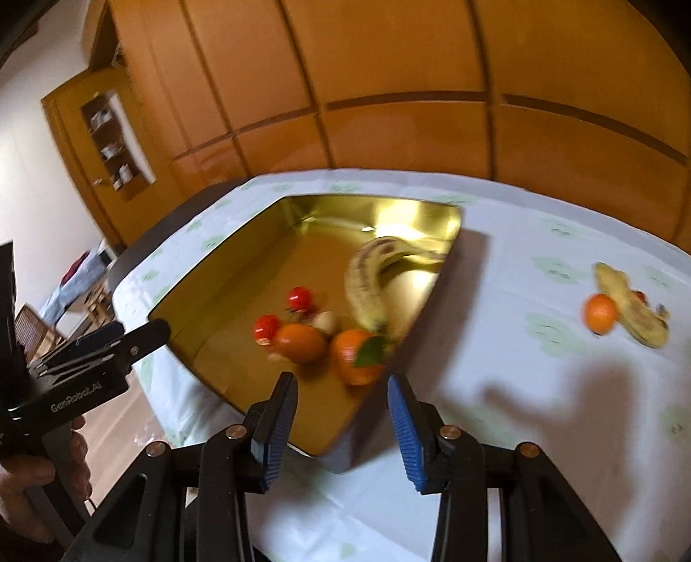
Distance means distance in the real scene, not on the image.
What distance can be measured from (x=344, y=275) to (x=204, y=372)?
0.190m

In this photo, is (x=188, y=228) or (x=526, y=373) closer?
(x=526, y=373)

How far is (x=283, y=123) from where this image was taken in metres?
0.629

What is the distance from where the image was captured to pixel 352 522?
5.08 inches

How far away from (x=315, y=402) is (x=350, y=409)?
31 mm

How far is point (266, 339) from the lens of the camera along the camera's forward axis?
0.821ft

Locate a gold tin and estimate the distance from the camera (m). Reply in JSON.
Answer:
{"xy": [222, 252], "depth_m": 0.351}

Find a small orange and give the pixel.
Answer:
(600, 313)

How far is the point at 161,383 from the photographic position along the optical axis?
257mm

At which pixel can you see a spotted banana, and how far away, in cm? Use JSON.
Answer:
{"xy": [366, 283], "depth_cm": 25.1}

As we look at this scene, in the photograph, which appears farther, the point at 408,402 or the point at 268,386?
the point at 268,386

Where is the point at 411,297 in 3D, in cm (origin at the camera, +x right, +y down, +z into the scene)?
(6.5, 1.6, 26.8)

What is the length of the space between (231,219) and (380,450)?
21.71 inches

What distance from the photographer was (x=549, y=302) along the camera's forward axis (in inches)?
8.83

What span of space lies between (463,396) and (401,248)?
0.164m

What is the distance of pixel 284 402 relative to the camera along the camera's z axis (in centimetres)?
9.1

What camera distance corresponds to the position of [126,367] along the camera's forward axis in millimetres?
114

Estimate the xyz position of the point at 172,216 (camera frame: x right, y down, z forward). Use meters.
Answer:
(-0.587, -0.232, 0.799)

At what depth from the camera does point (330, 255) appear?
0.350 m

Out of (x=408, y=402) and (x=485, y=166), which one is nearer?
(x=408, y=402)
